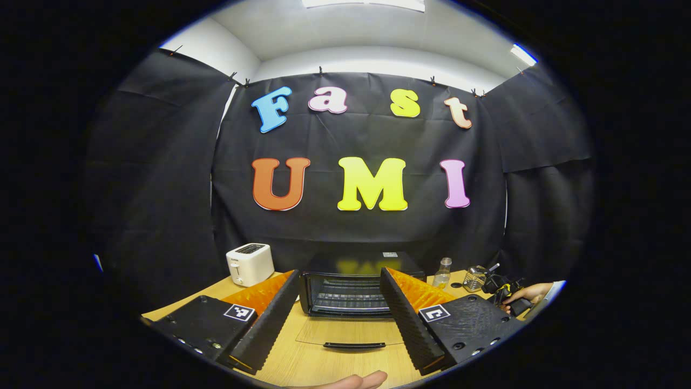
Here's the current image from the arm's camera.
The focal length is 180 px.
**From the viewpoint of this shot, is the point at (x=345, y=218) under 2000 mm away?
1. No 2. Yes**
2. Yes

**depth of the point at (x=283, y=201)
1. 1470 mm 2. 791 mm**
2. 791 mm

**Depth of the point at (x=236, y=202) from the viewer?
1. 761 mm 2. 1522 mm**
1. 761 mm

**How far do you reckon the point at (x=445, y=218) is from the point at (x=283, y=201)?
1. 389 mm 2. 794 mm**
2. 794 mm

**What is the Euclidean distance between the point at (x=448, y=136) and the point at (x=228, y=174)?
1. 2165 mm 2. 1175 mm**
2. 1175 mm

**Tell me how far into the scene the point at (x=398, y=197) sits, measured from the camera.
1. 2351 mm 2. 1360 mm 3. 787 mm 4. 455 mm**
3. 787 mm

